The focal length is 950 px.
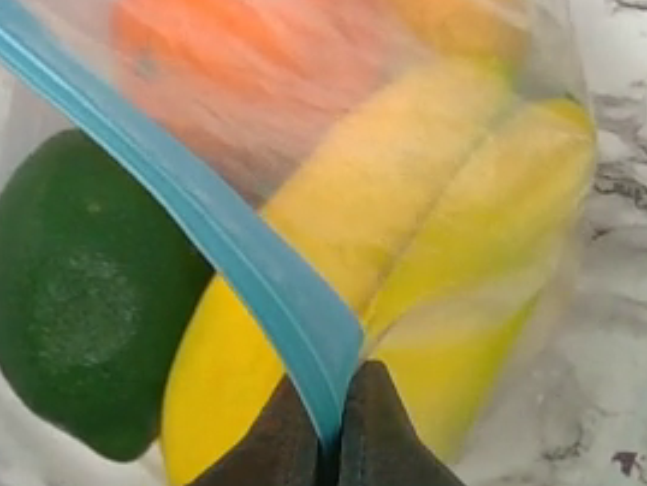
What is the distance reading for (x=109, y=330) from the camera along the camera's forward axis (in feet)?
0.774

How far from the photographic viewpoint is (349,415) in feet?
0.381

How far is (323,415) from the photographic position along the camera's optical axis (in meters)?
0.117

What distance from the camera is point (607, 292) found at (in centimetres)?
35.0

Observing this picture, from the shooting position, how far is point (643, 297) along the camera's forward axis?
0.345m

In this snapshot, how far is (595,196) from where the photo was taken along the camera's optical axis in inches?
14.04

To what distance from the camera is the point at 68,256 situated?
0.788 feet

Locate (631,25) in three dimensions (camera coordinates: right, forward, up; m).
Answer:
(0.119, 0.358, 0.084)

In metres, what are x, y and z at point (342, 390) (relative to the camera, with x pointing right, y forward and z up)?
(0.003, 0.127, -0.020)

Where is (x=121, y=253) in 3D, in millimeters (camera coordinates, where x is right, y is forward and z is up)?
(-50, 241, -3)

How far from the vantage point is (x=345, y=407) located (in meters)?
0.120

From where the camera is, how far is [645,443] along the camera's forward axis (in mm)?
338
